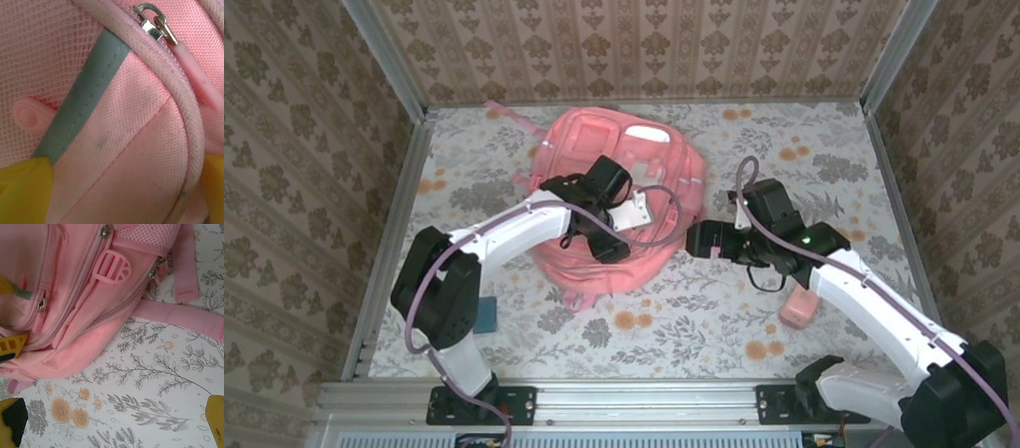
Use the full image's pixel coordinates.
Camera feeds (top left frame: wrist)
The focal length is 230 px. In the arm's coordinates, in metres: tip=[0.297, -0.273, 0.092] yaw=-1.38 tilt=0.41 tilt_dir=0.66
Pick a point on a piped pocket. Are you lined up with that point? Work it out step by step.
Piped pocket: pixel (132, 140)
Going straight down, the gripper lands at: (126, 166)
Error right in the image ≈ 0.005 m
Error up in the image ≈ 0.016 m
Image right, in the arm's axes = (cos(yaw), sin(yaw)) = (cos(-1.38), sin(-1.38)) = (0.190, -0.982)
Image up, in the arm's axes = (-sin(yaw), cos(yaw)) = (0.982, 0.190)
Move = error right × image right + error up × image up = 0.005 × (0.190, -0.982) + 0.016 × (0.982, 0.190) = (0.017, -0.002) m
Goal = tip + move = (0.297, -0.273) + (0.017, -0.002) = (0.314, -0.275) m
Length of the move = √(0.017² + (-0.002)²) = 0.017 m
Lined up (within 0.02 m)? 0.017 < 0.02, so yes
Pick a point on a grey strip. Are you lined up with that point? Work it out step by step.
Grey strip: pixel (87, 96)
Going straight down, the gripper lands at: (126, 166)
Error right in the image ≈ -0.008 m
Error up in the image ≈ 0.031 m
Image right, in the arm's axes = (cos(yaw), sin(yaw)) = (cos(-1.38), sin(-1.38)) = (0.190, -0.982)
Image up, in the arm's axes = (-sin(yaw), cos(yaw)) = (0.982, 0.190)
Move = error right × image right + error up × image up = -0.008 × (0.190, -0.982) + 0.031 × (0.982, 0.190) = (0.029, 0.014) m
Goal = tip + move = (0.297, -0.273) + (0.029, 0.014) = (0.326, -0.259) m
Length of the move = √(0.029² + 0.014²) = 0.032 m
Lined up (within 0.02 m)? 0.032 ≥ 0.02, so no
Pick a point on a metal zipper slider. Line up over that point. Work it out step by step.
Metal zipper slider: pixel (155, 24)
Going straight down, the gripper lands at: (126, 166)
Error right in the image ≈ 0.013 m
Error up in the image ≈ 0.055 m
Image right, in the arm's axes = (cos(yaw), sin(yaw)) = (cos(-1.38), sin(-1.38)) = (0.190, -0.982)
Image up, in the arm's axes = (-sin(yaw), cos(yaw)) = (0.982, 0.190)
Move = error right × image right + error up × image up = 0.013 × (0.190, -0.982) + 0.055 × (0.982, 0.190) = (0.056, -0.002) m
Goal = tip + move = (0.297, -0.273) + (0.056, -0.002) = (0.353, -0.275) m
Length of the move = √(0.056² + (-0.002)²) = 0.056 m
Already lined up (within 0.02 m)? 0.056 ≥ 0.02, so no
